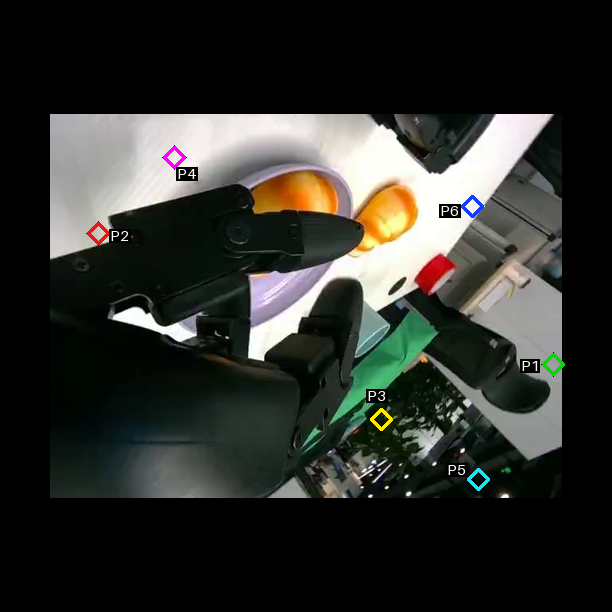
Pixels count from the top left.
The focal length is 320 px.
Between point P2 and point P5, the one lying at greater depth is point P5.
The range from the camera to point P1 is 201.3 cm.
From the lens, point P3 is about 447.1 cm away.
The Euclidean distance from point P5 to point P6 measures 486.0 cm.
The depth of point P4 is 19.2 cm.
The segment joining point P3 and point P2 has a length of 473.1 cm.
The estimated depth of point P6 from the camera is 66.1 cm.
